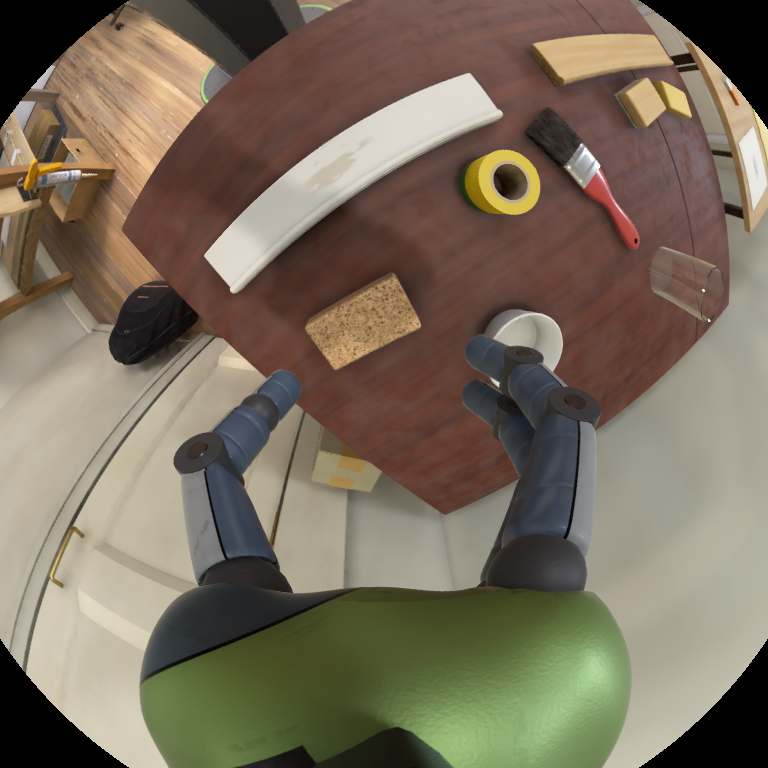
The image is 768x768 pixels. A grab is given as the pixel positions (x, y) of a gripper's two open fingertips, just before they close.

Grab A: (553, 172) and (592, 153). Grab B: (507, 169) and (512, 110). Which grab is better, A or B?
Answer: A

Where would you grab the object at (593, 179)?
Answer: [[568, 194], [598, 156]]

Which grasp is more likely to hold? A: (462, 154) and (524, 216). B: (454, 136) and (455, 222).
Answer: A

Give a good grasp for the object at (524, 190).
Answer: [[483, 146], [507, 223]]

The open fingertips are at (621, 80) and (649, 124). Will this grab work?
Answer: Yes

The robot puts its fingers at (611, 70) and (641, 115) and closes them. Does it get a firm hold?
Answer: No

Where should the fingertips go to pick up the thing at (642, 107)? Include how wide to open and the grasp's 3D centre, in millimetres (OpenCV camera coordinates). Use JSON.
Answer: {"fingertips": [[609, 86], [639, 136]], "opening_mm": 80, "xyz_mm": [317, -358, 126]}

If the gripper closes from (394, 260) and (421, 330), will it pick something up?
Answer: No

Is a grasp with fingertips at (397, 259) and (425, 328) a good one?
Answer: No

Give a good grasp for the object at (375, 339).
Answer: [[335, 289], [375, 352]]

